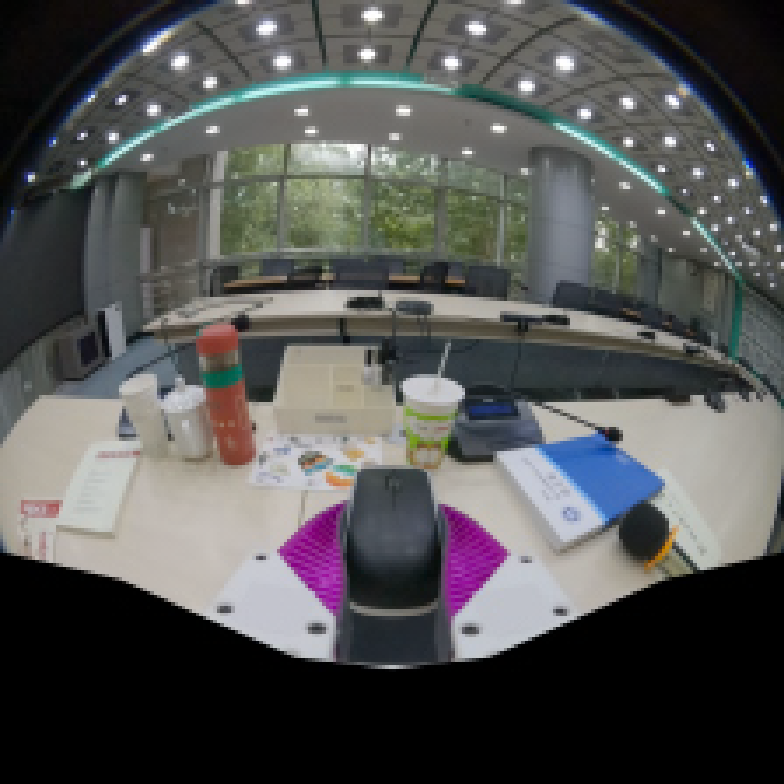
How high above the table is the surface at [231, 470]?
Its height is 0.0 cm.

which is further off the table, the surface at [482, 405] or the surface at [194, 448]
It's the surface at [482, 405].

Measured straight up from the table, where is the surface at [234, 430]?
Its height is 6.9 cm.

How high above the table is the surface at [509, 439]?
Its height is 2.5 cm.

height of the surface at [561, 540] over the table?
Its height is 2.6 cm.

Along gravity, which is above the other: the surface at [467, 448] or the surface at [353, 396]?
The surface at [353, 396] is higher.

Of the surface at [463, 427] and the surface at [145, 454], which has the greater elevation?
The surface at [463, 427] is higher.

